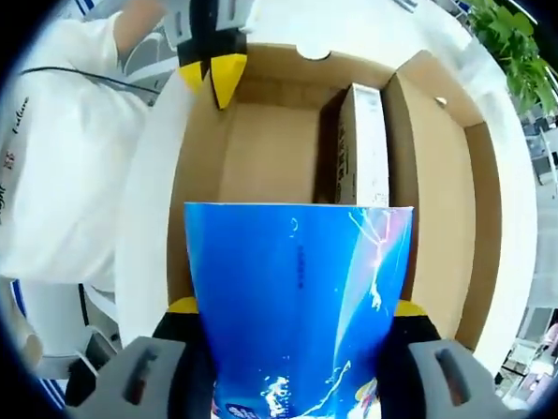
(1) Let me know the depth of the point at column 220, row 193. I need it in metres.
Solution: Approximately 0.193 m
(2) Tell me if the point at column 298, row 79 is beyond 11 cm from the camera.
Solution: Yes
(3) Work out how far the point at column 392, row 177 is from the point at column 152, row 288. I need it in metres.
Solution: Approximately 0.266 m
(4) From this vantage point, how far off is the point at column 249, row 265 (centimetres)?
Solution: Approximately 6.7 cm
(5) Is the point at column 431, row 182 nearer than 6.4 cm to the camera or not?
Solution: No
